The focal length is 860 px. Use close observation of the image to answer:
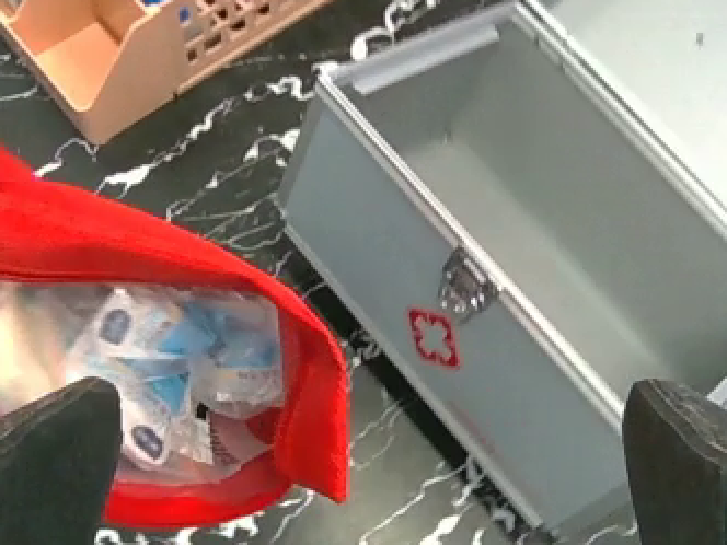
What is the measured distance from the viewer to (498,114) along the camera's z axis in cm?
55.7

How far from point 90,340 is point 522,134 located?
35.9 cm

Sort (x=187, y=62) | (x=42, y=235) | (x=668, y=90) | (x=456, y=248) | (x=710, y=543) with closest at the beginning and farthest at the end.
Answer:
1. (x=710, y=543)
2. (x=42, y=235)
3. (x=456, y=248)
4. (x=668, y=90)
5. (x=187, y=62)

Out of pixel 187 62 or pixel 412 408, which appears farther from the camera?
pixel 187 62

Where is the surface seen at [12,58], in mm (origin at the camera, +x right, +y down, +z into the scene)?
(-239, -146, 604)

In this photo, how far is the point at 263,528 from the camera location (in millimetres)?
499

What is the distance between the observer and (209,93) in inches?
23.77

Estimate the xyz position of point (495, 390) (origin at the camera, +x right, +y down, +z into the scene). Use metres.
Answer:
(0.067, 0.060, 0.430)

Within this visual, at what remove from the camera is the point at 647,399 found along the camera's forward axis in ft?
0.43

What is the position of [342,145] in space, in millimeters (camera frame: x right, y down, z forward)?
(-10, -63, 435)

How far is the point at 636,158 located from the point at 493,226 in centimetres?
11.3

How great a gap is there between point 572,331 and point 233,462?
323mm

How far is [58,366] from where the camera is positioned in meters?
0.25

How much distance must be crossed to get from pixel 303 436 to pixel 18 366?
0.08 m

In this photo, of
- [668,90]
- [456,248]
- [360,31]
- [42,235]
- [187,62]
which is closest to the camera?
[42,235]

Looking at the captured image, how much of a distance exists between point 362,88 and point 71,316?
9.22 inches

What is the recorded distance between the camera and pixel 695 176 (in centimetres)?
47.5

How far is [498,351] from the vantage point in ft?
1.36

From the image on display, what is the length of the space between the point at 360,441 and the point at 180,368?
26.4 cm

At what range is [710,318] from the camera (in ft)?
1.64

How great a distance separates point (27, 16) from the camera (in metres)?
0.57

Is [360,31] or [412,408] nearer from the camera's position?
[412,408]
